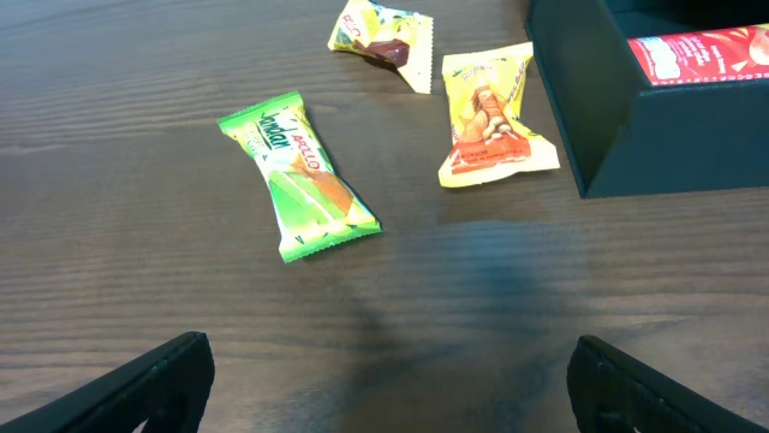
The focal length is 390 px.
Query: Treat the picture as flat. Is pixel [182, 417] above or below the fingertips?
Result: below
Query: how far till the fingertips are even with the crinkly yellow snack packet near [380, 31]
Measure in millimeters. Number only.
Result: 252
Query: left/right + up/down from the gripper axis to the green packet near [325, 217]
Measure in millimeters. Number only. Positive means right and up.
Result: (-33, -21)
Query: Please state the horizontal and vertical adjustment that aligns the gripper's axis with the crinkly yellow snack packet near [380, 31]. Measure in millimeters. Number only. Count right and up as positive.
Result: (-5, 69)
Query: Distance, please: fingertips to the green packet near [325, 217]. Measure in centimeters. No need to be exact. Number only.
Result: 13
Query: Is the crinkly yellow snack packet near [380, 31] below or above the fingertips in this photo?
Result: above
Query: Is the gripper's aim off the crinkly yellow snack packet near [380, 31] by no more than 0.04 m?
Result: nope
